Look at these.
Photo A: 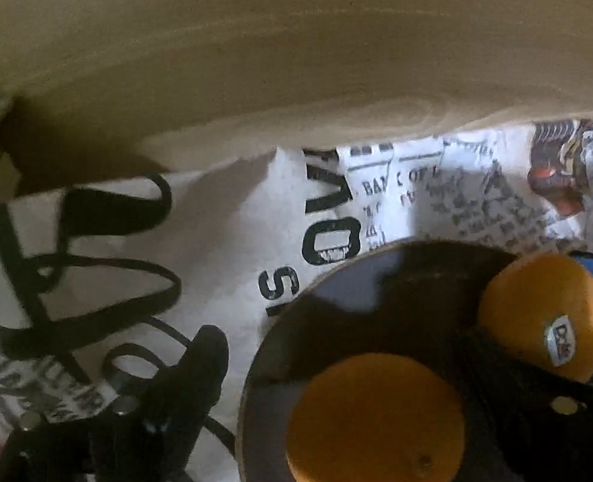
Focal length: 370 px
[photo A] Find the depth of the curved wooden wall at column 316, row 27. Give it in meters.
about 0.159m
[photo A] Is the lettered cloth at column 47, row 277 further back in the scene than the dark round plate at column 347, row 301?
nope
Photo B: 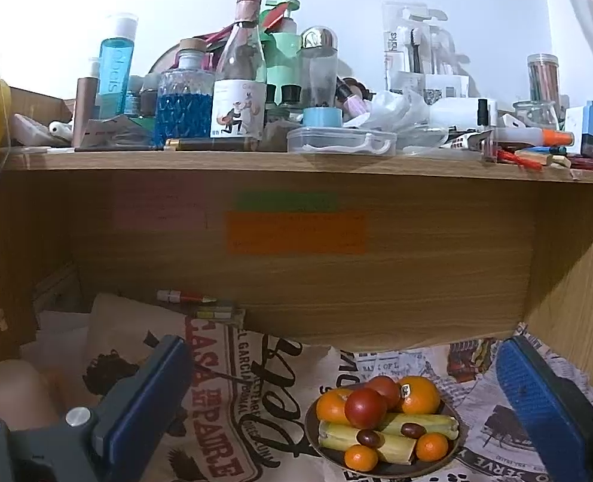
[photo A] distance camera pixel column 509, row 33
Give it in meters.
about 0.178m
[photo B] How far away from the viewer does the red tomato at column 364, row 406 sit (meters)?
about 0.367m
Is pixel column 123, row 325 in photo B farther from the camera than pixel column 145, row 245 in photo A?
yep
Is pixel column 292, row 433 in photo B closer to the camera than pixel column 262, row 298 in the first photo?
nope
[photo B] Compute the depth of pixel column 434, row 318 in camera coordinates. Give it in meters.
about 0.578m
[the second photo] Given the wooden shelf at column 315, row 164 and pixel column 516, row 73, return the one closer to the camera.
the wooden shelf at column 315, row 164
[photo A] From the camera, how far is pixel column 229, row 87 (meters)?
about 0.173m
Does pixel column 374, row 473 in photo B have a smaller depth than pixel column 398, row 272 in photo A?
nope
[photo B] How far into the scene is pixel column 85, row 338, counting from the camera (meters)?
about 0.394m
